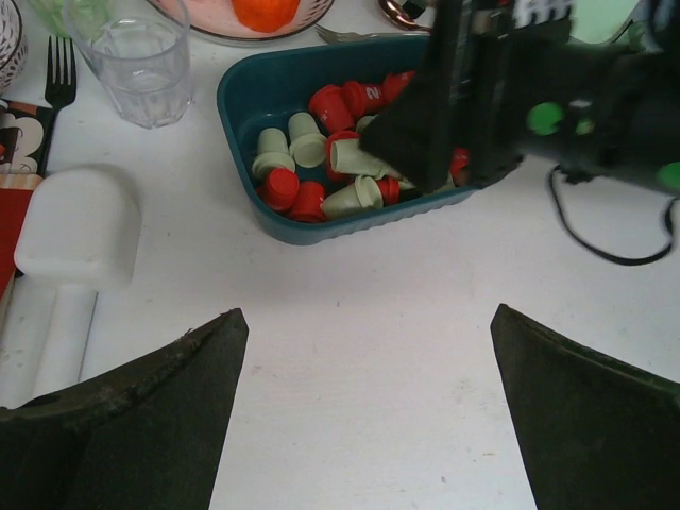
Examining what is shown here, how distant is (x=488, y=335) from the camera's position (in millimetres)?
370

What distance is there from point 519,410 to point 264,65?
328mm

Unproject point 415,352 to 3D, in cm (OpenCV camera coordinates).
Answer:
(6.4, 8.0, 35.1)

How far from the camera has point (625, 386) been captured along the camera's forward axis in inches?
2.89

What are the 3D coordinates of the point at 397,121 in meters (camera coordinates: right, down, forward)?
(0.035, -0.083, 0.255)

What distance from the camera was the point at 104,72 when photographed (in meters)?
0.304

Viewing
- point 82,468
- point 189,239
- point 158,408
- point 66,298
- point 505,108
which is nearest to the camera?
point 82,468

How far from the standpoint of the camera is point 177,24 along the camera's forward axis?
356 mm

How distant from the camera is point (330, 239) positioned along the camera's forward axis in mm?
369

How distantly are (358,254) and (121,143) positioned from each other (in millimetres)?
227

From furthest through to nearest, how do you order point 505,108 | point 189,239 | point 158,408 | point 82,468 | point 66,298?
point 189,239, point 66,298, point 505,108, point 158,408, point 82,468

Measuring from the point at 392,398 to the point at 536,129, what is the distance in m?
0.227

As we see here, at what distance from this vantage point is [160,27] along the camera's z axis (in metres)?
0.350

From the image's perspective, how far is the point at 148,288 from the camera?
0.322 m

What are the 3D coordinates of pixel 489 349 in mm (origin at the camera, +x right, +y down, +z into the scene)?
(131, 81, 366)

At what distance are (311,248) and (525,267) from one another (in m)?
0.209

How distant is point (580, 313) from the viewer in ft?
1.309

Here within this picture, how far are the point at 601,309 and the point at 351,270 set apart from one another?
25.5cm

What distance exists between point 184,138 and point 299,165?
0.345ft

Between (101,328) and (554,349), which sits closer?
(554,349)

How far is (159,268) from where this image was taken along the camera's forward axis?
329mm

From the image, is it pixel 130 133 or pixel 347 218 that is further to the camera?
pixel 130 133
